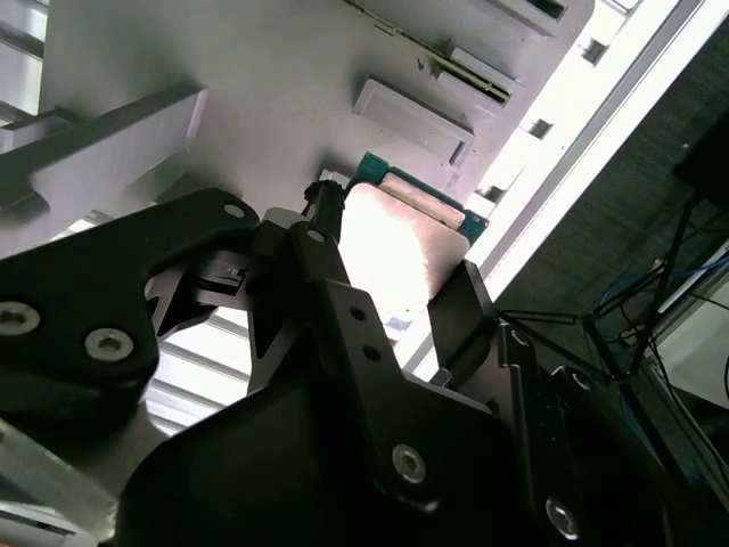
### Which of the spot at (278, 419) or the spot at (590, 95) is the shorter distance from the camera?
spot at (278, 419)

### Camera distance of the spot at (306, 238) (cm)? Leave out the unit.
11.0

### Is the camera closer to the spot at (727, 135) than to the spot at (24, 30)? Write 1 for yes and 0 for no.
0

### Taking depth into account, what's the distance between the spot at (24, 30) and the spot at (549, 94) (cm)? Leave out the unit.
25.5

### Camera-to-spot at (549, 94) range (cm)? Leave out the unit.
21.6

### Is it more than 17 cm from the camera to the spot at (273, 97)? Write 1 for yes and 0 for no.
1

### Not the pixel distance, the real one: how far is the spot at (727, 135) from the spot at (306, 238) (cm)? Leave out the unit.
124.6

